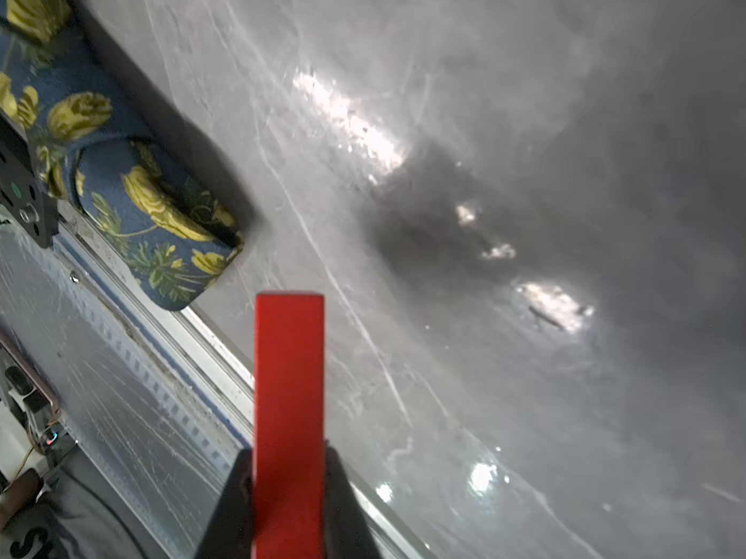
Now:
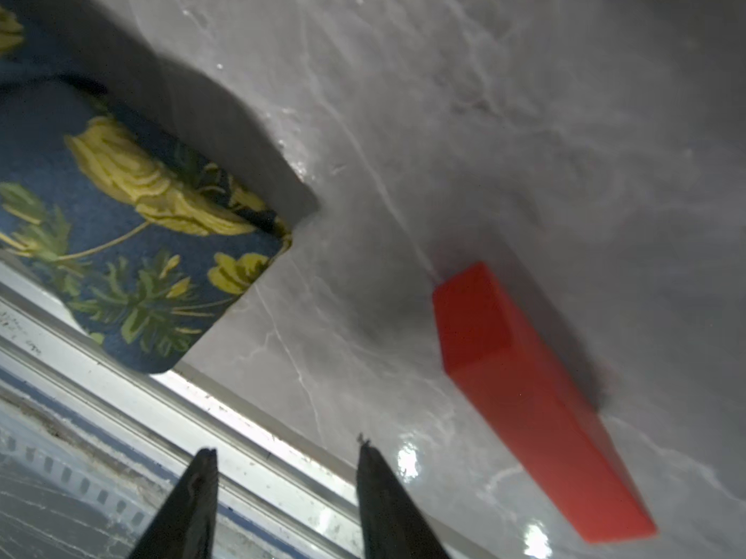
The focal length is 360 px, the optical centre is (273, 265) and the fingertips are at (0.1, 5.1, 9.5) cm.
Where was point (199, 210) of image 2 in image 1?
[180, 224]
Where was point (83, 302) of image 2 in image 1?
[129, 260]
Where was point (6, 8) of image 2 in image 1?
[106, 96]
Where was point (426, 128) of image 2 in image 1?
[325, 194]
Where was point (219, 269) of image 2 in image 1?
[196, 258]
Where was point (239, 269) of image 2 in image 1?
[207, 260]
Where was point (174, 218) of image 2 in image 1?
[168, 226]
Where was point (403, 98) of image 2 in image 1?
[311, 172]
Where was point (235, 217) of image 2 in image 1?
[202, 230]
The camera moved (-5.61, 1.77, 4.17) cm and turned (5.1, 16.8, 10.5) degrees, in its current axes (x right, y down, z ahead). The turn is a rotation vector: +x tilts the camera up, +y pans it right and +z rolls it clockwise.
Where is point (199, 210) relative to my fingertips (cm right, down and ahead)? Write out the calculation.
In image 1: (180, 224)
Lens distortion: small
With the camera's turn undone = (180, 224) rotated by (-5.1, -16.8, -10.5) degrees = (52, 283)
Parallax in x = 52 - 199 = -147 px
Pixels from centre = 52 - 273 = -221 px
Depth = (focal length × move right - pixels from centre × move ahead) / parallax = (360 × (-5.61) - (-221) × 4.17) / (-147) = (-2019.6 - (-921.57)) / (-147) = -1098.03 / (-147) = 7.5 cm
Right of the camera = (x - centre x) × depth / focal length = (199 - 273) × 7.5 / 360 = -1.5 cm
Down from the camera = (y - centre y) × depth / focal length = (210 - 265) × 7.5 / 360 = -1.1 cm
From the fingertips = (right, down, depth) - fingertips = (-1.5, -1.1, 7.5) - (0.1, 5.1, 9.5) = (-1.6, -6.2, -2.0) cm
Between the fingers? no
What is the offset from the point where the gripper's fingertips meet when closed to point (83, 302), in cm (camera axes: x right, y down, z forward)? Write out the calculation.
In image 1: (129, 260)
Lens distortion: small
With the camera's turn undone = (129, 260) rotated by (-5.1, -16.8, -10.5) degrees = (-10, 337)
Parallax in x = -10 - 83 = -93 px
Pixels from centre = -10 - 273 = -283 px
Depth = (focal length × move right - pixels from centre × move ahead) / parallax = (360 × (-5.61) - (-283) × 4.17) / (-93) = (-2019.6 - (-1180.11)) / (-93) = -839.49 / (-93) = 9.0 cm
Right of the camera = (x - centre x) × depth / focal length = (83 - 273) × 9.0 / 360 = -4.8 cm
Down from the camera = (y - centre y) × depth / focal length = (302 - 265) × 9.0 / 360 = 0.9 cm
From the fingertips = (right, down, depth) - fingertips = (-4.8, 0.9, 9.0) - (0.1, 5.1, 9.5) = (-4.9, -4.2, -0.5) cm
Between the fingers? no
